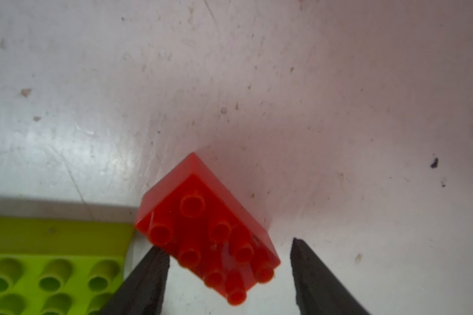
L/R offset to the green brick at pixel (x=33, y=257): left 0.071 m
